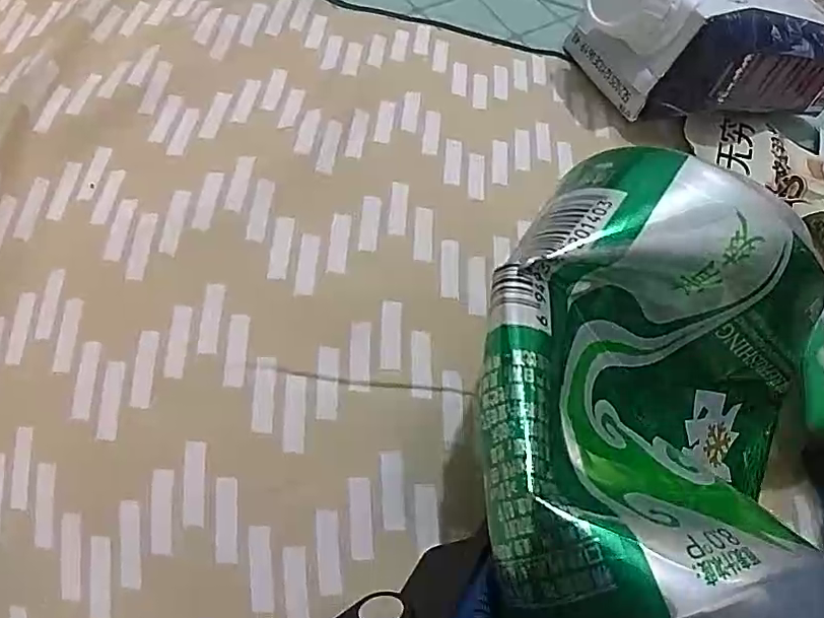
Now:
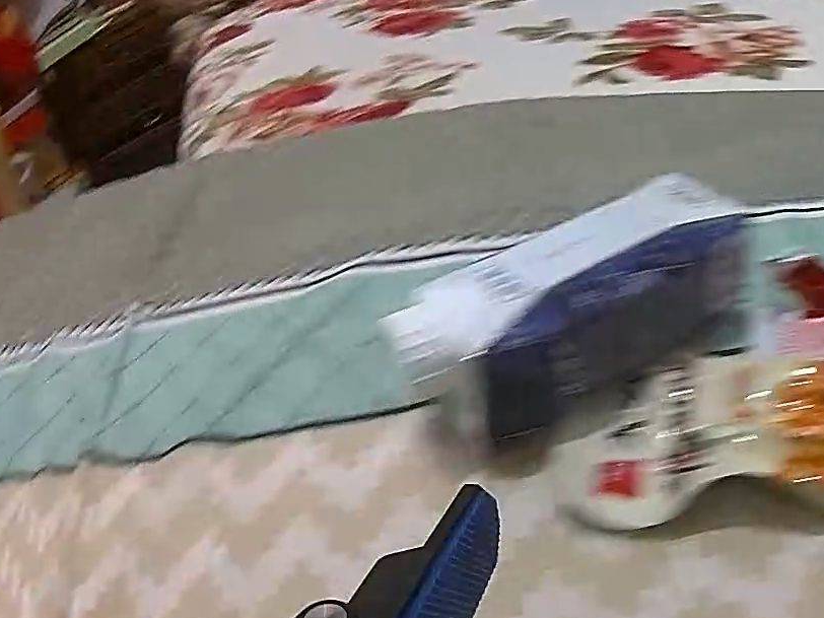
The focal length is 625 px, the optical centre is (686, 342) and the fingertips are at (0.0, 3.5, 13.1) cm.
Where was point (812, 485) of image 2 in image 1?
out of view
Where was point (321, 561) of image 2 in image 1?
[432, 141]
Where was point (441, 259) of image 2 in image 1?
out of view
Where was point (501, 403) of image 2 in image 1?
[677, 74]
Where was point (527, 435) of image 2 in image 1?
[678, 114]
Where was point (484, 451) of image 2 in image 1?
[633, 110]
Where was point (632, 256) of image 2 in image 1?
[802, 27]
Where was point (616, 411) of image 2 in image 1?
[721, 140]
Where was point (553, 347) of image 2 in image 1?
[739, 55]
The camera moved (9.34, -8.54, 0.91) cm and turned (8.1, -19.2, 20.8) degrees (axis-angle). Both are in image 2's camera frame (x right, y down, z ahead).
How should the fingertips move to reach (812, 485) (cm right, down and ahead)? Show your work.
Match in image 1: out of view, so can't triangulate
Depth by eye ≈ 19.3 cm
Right of the camera ≈ 4.0 cm
Down from the camera ≈ 4.6 cm
From the fingertips = (right, down, depth) - fingertips = (4.0, 4.6, 19.3) - (0.0, 3.5, 13.1) = (4.0, 1.1, 6.2) cm
Between the fingers? no
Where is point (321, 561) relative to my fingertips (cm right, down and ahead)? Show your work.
Match in image 1: (432, 141)
Lens distortion: too large to triangulate
Depth by eye ≈ 16.9 cm
Right of the camera ≈ -11.9 cm
Down from the camera ≈ 7.1 cm
From the fingertips = (right, down, depth) - fingertips = (-11.9, 7.1, 16.9) - (0.0, 3.5, 13.1) = (-11.9, 3.6, 3.8) cm
Between the fingers? no
